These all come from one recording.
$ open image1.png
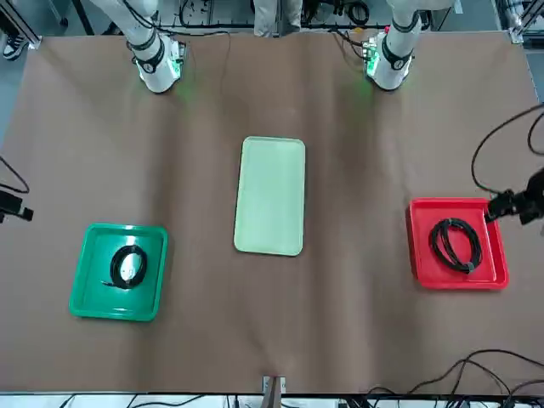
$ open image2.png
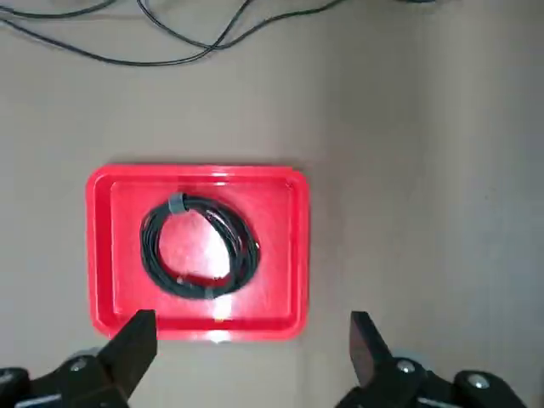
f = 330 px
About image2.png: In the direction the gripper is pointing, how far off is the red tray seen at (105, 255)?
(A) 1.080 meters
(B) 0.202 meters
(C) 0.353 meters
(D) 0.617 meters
(C) 0.353 meters
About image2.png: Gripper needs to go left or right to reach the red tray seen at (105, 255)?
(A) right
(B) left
(B) left
